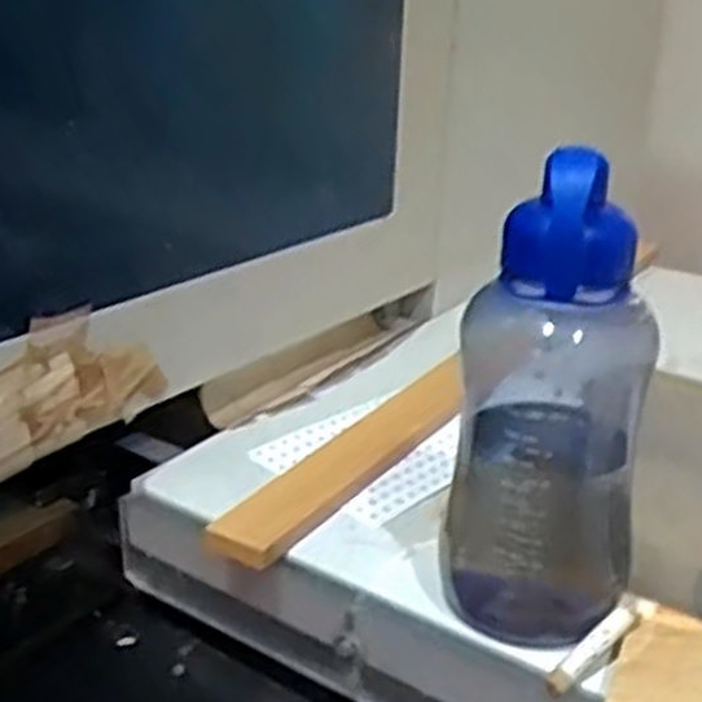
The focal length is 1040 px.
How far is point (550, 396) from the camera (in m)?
0.515
